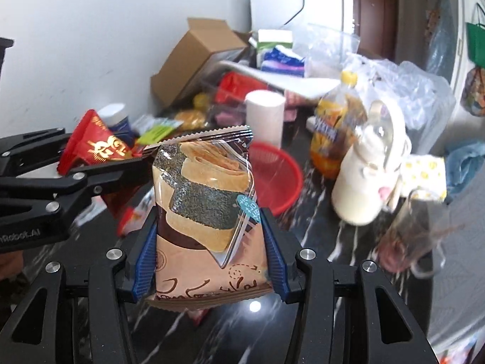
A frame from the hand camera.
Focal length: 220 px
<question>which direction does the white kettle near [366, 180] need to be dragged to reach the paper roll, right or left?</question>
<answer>left</answer>
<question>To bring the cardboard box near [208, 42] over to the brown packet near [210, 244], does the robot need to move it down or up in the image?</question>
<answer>down</answer>
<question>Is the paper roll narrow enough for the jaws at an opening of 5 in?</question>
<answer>yes</answer>
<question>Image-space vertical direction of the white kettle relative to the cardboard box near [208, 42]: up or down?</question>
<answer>down</answer>
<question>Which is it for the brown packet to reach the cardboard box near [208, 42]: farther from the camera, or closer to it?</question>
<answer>farther</answer>
